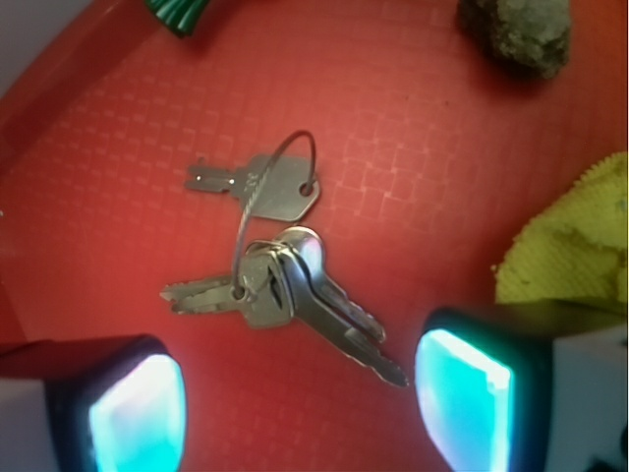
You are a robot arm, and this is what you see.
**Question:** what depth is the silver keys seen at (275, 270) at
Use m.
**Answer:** 0.109

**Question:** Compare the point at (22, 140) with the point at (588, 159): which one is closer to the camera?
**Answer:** point at (588, 159)

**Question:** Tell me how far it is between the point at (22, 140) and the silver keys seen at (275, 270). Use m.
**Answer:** 0.133

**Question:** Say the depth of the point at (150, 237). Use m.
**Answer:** 0.127

